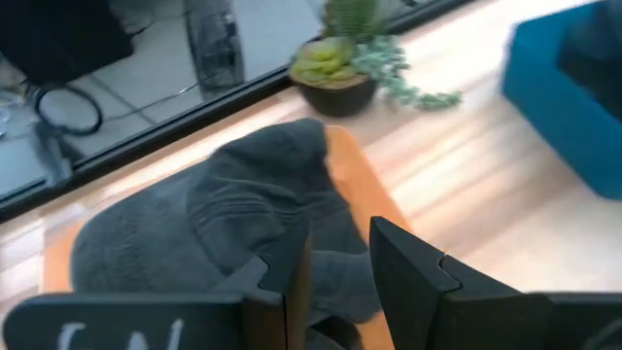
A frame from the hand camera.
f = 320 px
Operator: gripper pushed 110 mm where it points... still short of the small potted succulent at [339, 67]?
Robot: Yes
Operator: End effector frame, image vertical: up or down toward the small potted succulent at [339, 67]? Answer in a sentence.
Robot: For the fingers to point right at the small potted succulent at [339, 67], the wrist-cam view says move up.
